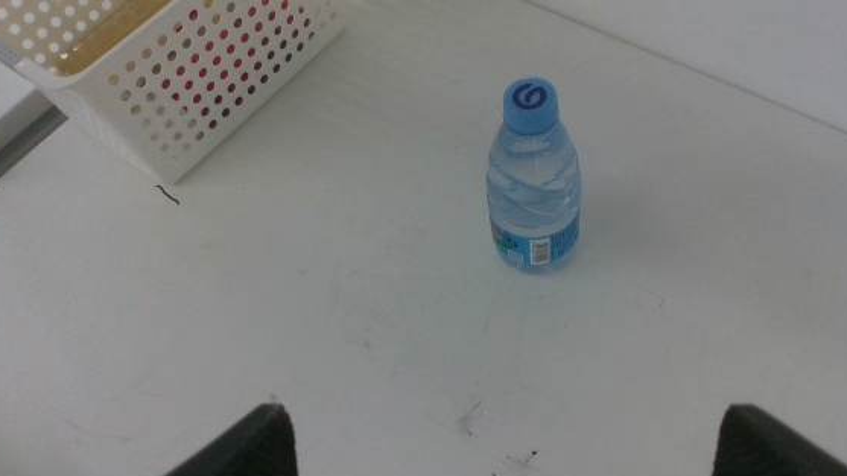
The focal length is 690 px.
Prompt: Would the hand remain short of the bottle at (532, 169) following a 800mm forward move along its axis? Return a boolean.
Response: False

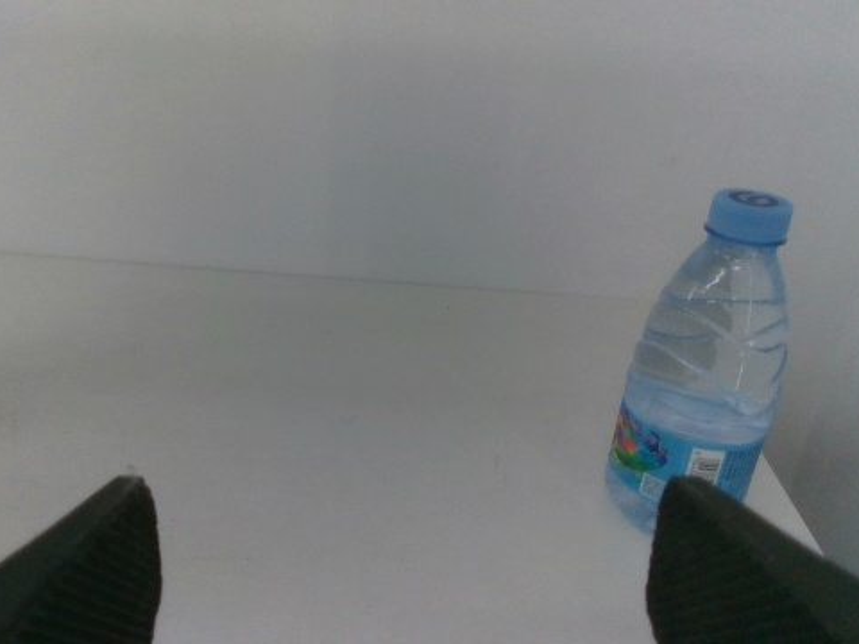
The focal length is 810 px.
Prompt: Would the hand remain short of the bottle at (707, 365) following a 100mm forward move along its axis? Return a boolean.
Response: True

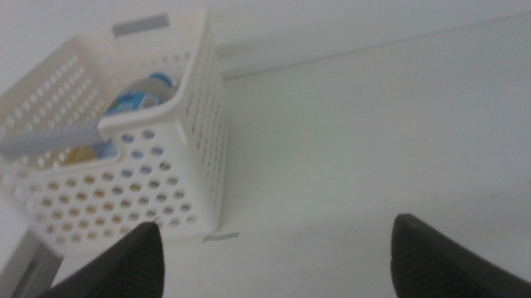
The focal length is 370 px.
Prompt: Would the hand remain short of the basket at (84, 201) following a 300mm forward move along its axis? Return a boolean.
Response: False

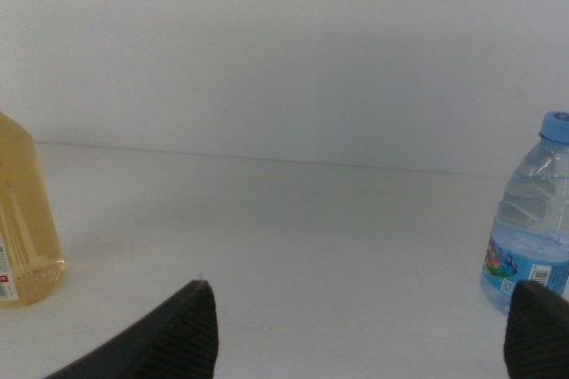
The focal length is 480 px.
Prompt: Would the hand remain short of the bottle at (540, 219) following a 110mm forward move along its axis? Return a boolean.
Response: True

